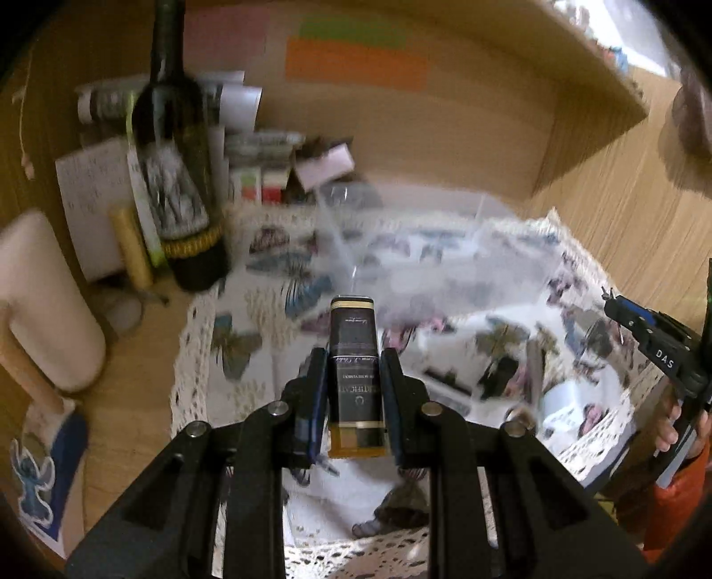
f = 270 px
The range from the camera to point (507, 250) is 13.3 in.
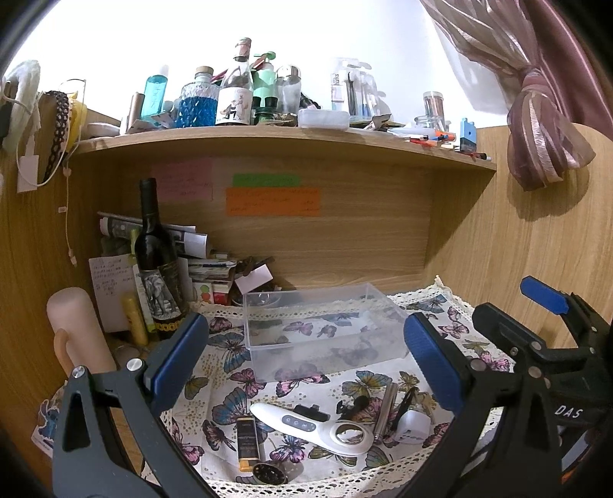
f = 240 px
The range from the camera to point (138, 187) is 16.5 in.
